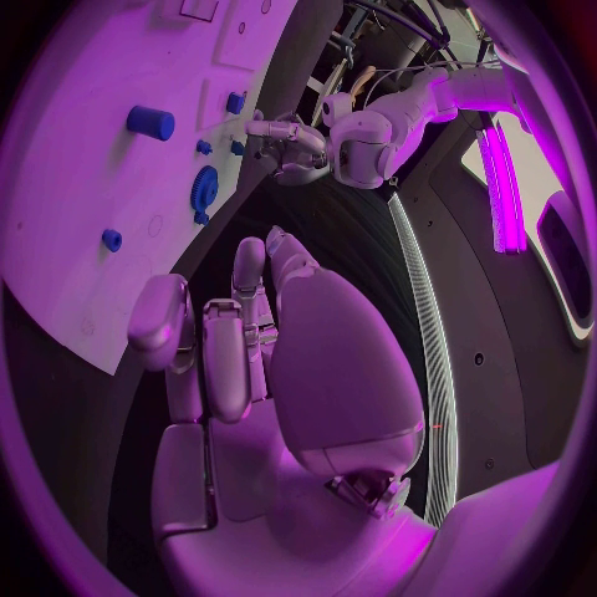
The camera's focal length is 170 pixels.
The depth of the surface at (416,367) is 101.4cm.
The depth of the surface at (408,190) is 190.3cm.
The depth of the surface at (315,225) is 103.6cm.
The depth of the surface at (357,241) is 122.0cm.
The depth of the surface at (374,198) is 195.5cm.
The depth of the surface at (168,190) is 15.3cm.
